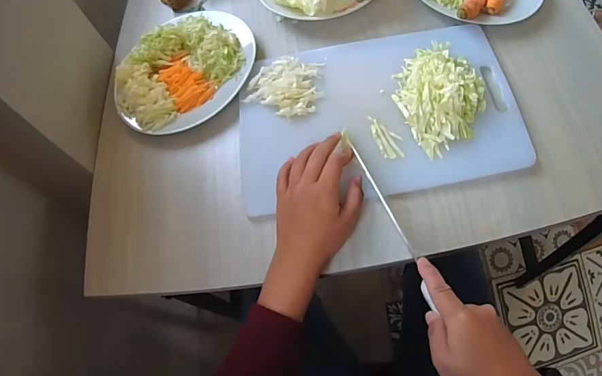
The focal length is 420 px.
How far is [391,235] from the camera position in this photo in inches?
17.71

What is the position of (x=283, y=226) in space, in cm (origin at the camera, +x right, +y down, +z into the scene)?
(-1.8, 4.1, 44.6)

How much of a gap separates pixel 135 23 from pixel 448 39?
551 millimetres

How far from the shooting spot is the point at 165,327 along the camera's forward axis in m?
0.911

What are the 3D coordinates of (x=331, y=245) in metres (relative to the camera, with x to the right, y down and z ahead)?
(0.032, 0.060, 0.433)

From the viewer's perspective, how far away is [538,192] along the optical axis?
1.413 feet

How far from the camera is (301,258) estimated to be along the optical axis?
420 millimetres

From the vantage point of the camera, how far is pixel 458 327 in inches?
12.02

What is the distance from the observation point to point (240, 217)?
0.491m

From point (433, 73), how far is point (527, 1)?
0.782 feet

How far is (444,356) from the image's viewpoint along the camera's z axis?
12.08 inches

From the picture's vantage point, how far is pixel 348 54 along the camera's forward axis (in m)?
0.543

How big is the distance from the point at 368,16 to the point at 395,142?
227 mm

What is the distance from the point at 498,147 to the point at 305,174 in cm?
22.7

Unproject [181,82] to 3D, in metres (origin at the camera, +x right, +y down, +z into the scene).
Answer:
(-0.167, -0.147, 0.559)

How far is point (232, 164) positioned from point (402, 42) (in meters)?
0.281

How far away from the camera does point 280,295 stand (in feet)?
1.365

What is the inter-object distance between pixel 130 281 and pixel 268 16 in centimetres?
44.0

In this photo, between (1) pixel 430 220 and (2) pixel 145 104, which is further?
(2) pixel 145 104
